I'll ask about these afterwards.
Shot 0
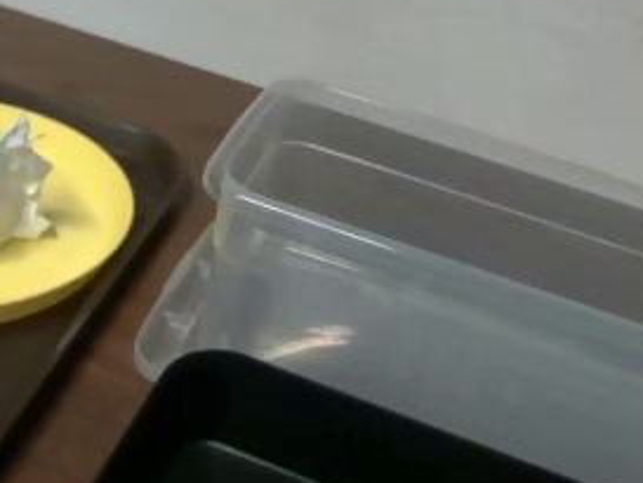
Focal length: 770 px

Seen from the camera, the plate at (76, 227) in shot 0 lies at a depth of 38.5 cm.
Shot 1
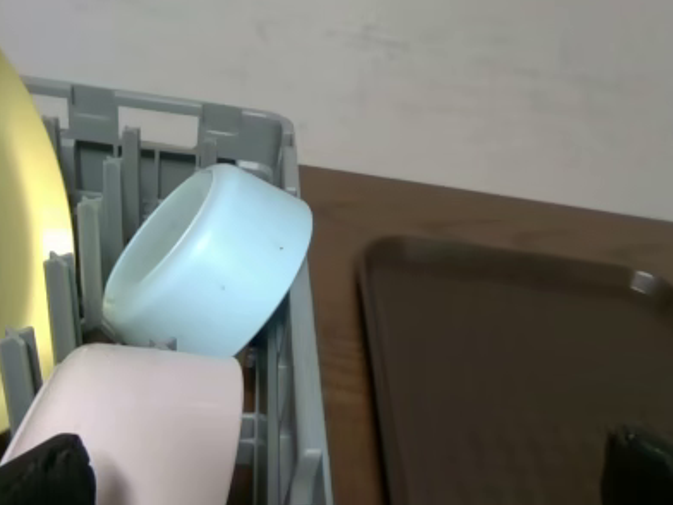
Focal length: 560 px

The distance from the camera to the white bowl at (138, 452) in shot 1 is 14.1 cm.
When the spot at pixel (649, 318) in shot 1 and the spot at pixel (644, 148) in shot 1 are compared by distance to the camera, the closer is the spot at pixel (649, 318) in shot 1.
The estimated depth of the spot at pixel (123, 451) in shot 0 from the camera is 24.9 cm.
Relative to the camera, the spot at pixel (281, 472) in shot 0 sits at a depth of 30.1 cm.
